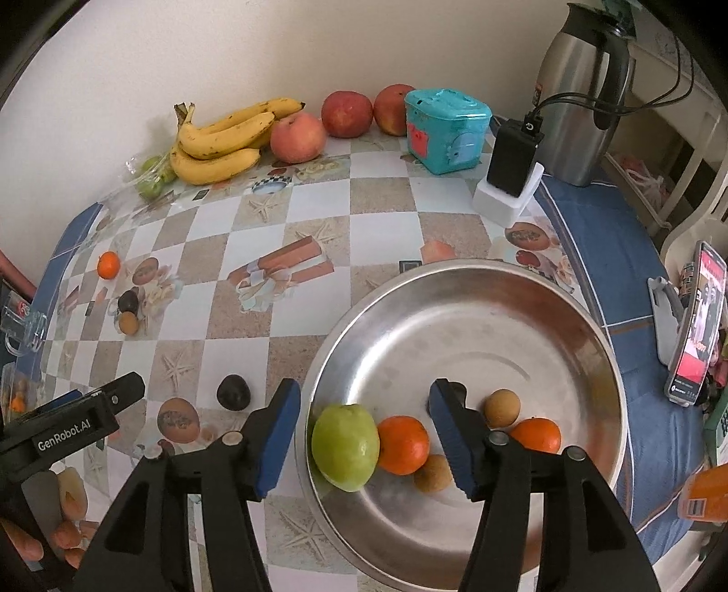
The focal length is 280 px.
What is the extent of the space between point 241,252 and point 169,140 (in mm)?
379

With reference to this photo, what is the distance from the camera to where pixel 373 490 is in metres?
0.16

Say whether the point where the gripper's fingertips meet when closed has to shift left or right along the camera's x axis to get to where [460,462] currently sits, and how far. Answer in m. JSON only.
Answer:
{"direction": "right", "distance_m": 0.029}

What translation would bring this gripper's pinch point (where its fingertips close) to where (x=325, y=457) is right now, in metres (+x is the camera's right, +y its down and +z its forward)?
(-0.021, 0.041, 0.006)

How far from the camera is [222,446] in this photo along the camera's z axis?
0.229 ft

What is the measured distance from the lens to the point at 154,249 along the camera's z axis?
0.28 meters

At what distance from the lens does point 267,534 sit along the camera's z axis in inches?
5.74

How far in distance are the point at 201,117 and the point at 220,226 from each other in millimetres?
279

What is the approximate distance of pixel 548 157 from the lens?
27.6 centimetres

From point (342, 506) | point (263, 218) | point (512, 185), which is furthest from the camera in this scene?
point (263, 218)

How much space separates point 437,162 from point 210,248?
0.27 meters

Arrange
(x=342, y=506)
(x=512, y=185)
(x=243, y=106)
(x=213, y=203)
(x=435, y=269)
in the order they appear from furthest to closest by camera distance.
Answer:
(x=243, y=106) → (x=213, y=203) → (x=512, y=185) → (x=435, y=269) → (x=342, y=506)

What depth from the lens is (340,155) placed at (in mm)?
319

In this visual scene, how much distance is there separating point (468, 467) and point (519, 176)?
24.2 centimetres

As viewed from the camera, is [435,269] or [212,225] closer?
[435,269]

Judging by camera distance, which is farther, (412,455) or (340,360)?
(340,360)

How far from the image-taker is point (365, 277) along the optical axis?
231 millimetres

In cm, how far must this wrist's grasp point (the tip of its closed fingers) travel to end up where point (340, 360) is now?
5.2

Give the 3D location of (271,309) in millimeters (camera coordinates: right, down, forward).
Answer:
(-77, -3, 226)

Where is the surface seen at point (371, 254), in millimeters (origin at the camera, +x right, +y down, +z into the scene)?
(8, -51, 240)

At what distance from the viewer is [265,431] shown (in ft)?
0.26

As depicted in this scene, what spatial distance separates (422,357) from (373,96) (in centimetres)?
40.6

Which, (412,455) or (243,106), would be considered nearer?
(412,455)

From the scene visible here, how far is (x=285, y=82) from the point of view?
315mm

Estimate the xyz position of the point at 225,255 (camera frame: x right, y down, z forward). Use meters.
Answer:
(-0.142, -0.060, 0.260)

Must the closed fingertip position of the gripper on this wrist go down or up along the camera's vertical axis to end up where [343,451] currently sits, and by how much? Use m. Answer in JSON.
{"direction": "down", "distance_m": 0.035}

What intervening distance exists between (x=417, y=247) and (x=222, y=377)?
20.1cm
